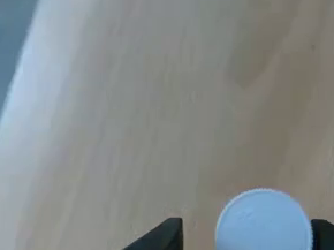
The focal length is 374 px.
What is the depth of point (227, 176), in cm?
16.8
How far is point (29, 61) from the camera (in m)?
0.203
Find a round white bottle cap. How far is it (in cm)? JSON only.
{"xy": [264, 236], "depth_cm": 10.0}
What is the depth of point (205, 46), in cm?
18.1
